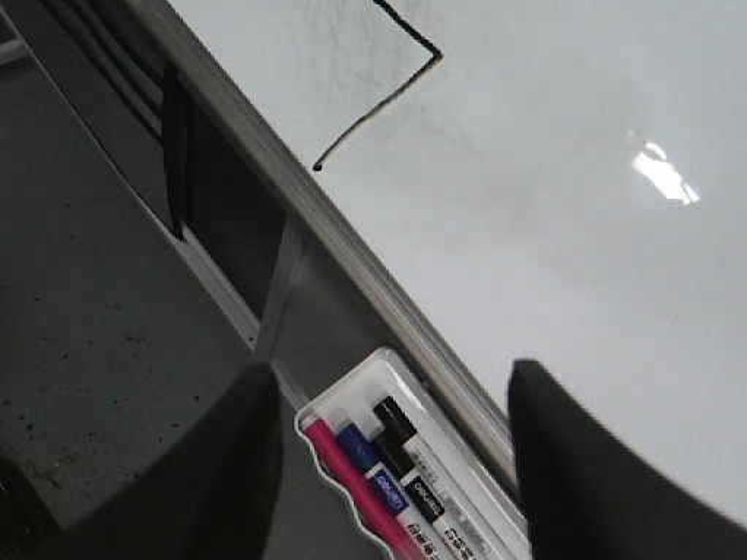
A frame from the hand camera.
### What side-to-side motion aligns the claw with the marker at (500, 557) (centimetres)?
right 6.4 centimetres

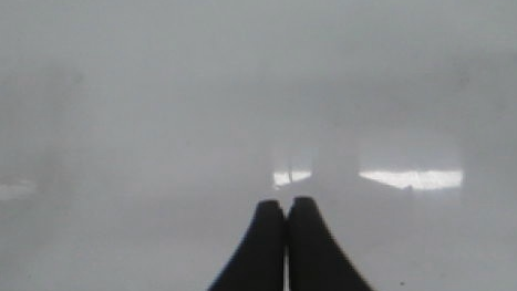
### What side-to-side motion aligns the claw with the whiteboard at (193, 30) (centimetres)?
left 5.5 centimetres

